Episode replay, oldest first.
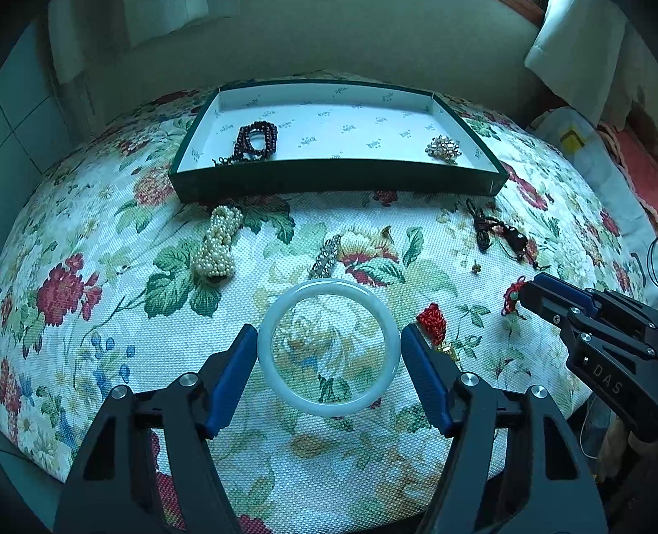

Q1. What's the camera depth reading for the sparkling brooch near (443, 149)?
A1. about 25.6 cm

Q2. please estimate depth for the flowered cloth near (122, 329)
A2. about 13.7 cm

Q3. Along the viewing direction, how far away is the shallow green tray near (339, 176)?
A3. about 20.4 cm

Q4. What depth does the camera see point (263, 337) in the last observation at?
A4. about 11.7 cm

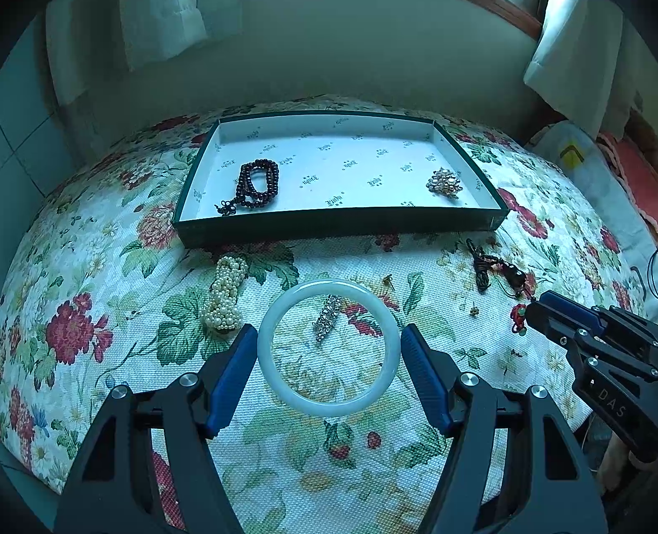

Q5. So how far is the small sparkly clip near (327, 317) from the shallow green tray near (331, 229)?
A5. about 7.9 cm

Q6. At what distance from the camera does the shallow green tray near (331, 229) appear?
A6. about 21.8 cm

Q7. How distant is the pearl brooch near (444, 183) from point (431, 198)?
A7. about 2.6 cm

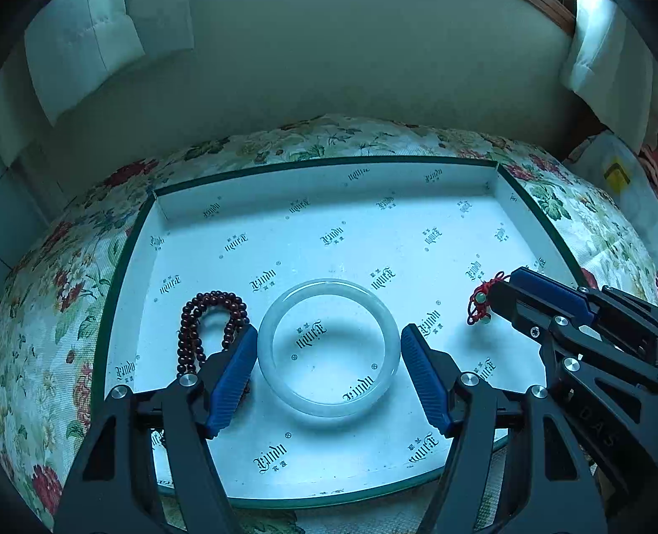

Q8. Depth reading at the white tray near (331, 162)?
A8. about 19.3 cm

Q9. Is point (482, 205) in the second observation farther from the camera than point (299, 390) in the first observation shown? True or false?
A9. true

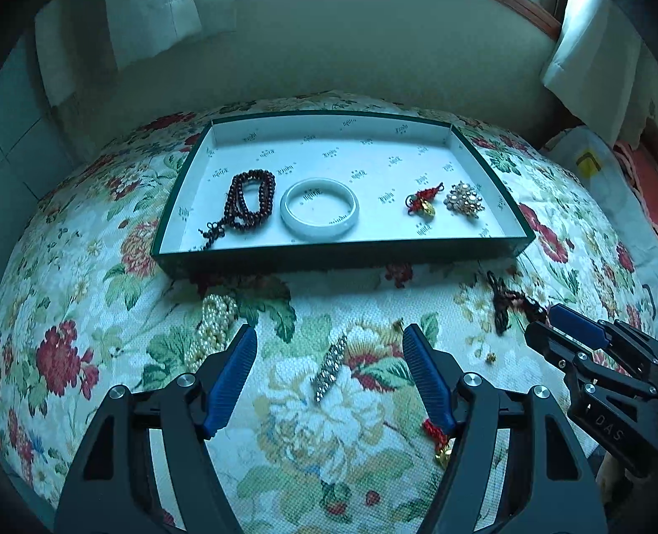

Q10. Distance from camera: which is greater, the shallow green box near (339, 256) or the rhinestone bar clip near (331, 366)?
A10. the shallow green box

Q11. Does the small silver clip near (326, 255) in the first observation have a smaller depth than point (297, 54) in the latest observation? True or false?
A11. true

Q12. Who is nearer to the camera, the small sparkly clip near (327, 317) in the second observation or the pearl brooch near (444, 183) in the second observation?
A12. the small sparkly clip

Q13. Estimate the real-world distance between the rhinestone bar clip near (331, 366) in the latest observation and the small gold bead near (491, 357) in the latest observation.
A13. about 12.2 cm

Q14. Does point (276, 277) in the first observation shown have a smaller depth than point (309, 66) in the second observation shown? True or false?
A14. true

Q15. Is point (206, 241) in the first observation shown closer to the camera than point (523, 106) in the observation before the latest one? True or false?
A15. true

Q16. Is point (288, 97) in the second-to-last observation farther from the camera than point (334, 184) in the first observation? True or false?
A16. true

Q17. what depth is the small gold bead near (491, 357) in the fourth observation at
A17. about 15.8 cm

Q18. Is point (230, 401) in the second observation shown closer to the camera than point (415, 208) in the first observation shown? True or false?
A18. true

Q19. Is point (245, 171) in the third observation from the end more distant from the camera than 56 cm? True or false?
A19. false

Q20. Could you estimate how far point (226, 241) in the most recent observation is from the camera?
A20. about 20.3 cm

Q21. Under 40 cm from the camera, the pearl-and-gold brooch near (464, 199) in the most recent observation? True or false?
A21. true

